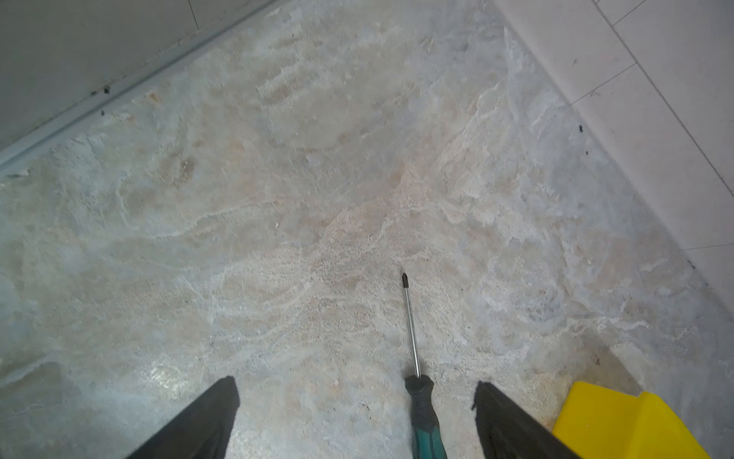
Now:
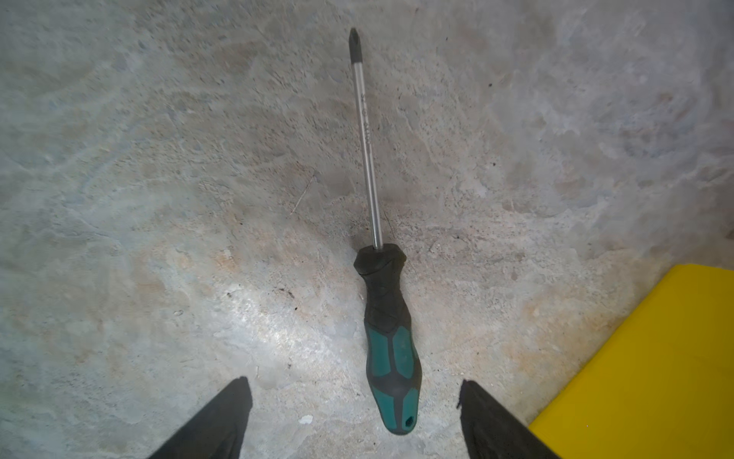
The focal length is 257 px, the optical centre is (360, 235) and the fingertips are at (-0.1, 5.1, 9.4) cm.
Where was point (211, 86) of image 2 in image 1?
[338, 295]
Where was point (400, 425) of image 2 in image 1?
out of view
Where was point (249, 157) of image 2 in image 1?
[352, 328]
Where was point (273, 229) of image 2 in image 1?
[361, 367]
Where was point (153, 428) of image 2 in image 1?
out of view
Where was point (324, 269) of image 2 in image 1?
[386, 391]
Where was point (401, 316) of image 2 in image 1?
[435, 419]
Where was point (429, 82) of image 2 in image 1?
[434, 289]
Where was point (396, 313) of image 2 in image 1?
[432, 417]
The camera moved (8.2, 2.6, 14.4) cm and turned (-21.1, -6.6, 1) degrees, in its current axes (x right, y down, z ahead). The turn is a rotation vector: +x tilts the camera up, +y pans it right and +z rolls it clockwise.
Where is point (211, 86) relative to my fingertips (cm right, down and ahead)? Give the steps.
In image 1: (338, 295)
Lens distortion: small
With the camera's turn undone = (338, 295) rotated by (21.1, 6.6, -1) degrees = (368, 199)
Parallax in x = 368 - 211 = 157 px
Pixels from centre = 368 - 360 = 8 px
Depth = (focal length * move right - pixels from centre * move ahead) / parallax = (257 * 8.2 - 8 * 14.4) / 157 = (2107.4 - 115.2) / 157 = 1992.2 / 157 = 12.7 cm
Right of the camera ~ -7.4 cm
Down from the camera ~ -6.9 cm
From the fingertips = (right, down, depth) - fingertips = (-7.4, -6.9, 12.7) - (-0.1, 5.1, 9.4) = (-7.3, -12.0, 3.3) cm
Would the fingertips close on that exact spot? no
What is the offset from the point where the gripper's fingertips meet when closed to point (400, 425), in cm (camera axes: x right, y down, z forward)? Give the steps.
In image 1: out of view, so can't triangulate
Depth ~ 14.6 cm
Right of the camera ~ 2.3 cm
Down from the camera ~ 10.1 cm
From the fingertips = (right, down, depth) - fingertips = (2.3, 10.1, 14.6) - (-0.1, 5.1, 9.4) = (2.4, 5.0, 5.2) cm
Would the fingertips close on that exact spot? no
